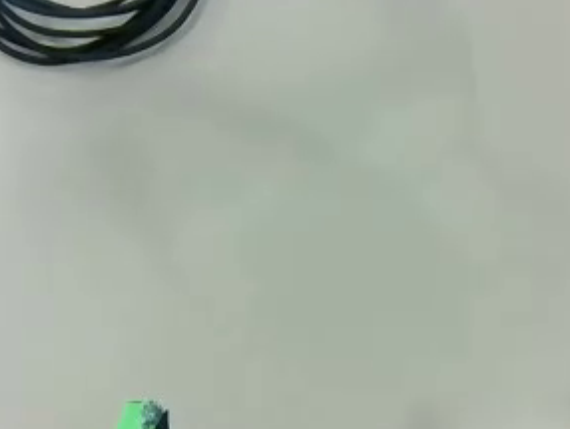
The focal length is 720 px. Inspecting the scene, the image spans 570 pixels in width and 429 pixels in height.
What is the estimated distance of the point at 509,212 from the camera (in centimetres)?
38.3

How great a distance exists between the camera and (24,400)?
13.37 inches

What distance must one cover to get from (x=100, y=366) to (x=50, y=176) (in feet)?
0.34

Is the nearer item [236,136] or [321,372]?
[321,372]

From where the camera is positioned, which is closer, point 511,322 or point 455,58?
point 511,322

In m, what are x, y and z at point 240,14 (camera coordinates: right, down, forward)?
(-0.027, -0.114, 0.402)

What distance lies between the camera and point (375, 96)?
39.5 cm

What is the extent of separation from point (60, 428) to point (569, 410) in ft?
0.88

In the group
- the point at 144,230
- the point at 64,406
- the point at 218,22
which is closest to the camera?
the point at 64,406

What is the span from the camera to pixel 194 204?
1.219ft

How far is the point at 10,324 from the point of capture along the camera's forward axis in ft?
1.15

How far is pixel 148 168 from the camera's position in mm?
375

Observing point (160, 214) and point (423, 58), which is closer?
point (160, 214)

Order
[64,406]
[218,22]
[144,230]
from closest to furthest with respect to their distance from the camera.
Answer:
[64,406] → [144,230] → [218,22]

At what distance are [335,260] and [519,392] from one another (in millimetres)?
121

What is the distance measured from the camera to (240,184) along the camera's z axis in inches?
14.82

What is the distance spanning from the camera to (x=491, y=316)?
36.8 cm

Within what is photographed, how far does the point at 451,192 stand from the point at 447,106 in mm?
51

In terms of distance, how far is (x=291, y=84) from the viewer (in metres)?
0.39

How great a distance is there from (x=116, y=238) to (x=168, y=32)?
11.8 centimetres

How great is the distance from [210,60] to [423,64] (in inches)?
4.78

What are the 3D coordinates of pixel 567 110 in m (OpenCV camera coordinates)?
(0.167, -0.063, 0.403)

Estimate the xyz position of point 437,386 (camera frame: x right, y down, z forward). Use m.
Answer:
(0.078, 0.088, 0.356)
